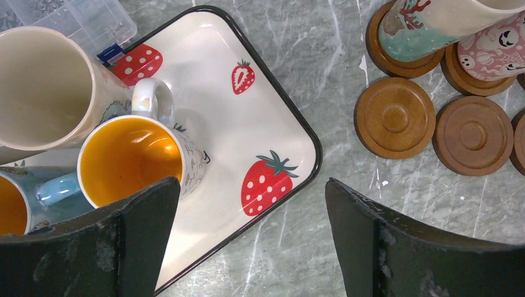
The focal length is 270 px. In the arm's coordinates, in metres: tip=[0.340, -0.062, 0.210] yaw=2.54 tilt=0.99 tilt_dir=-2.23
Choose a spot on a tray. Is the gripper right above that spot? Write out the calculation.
Tray: at (239, 117)
Going straight down, the gripper lands at: (245, 179)
Offset right in the picture ~ -0.008 m
Offset up in the picture ~ 0.078 m
Picture right, in the arm's axes = (cos(yaw), sin(yaw)) = (cos(2.54), sin(2.54)) = (-0.824, 0.566)
Picture up, in the arm's axes = (-sin(yaw), cos(yaw)) = (-0.566, -0.824)
Move = offset right * picture right + offset up * picture up = -0.008 * (-0.824, 0.566) + 0.078 * (-0.566, -0.824) = (-0.038, -0.069) m
Target = tip + move = (0.340, -0.062) + (-0.038, -0.069) = (0.302, -0.131) m
Distance to move = sqrt((-0.038)**2 + (-0.069)**2) = 0.079 m
Lined up (within 0.02 m)? 0.079 >= 0.02, so no
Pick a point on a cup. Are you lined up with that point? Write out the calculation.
Cup: at (62, 94)
Going straight down, the gripper lands at: (245, 179)
Offset right in the picture ~ -0.181 m
Offset up in the picture ~ 0.082 m
Picture right, in the arm's axes = (cos(yaw), sin(yaw)) = (cos(2.54), sin(2.54)) = (-0.824, 0.566)
Picture up, in the arm's axes = (-sin(yaw), cos(yaw)) = (-0.566, -0.824)
Move = offset right * picture right + offset up * picture up = -0.181 * (-0.824, 0.566) + 0.082 * (-0.566, -0.824) = (0.103, -0.170) m
Target = tip + move = (0.340, -0.062) + (0.103, -0.170) = (0.443, -0.232) m
Distance to move = sqrt(0.103**2 + (-0.170)**2) = 0.199 m
Lined up (within 0.02 m)? 0.199 >= 0.02, so no
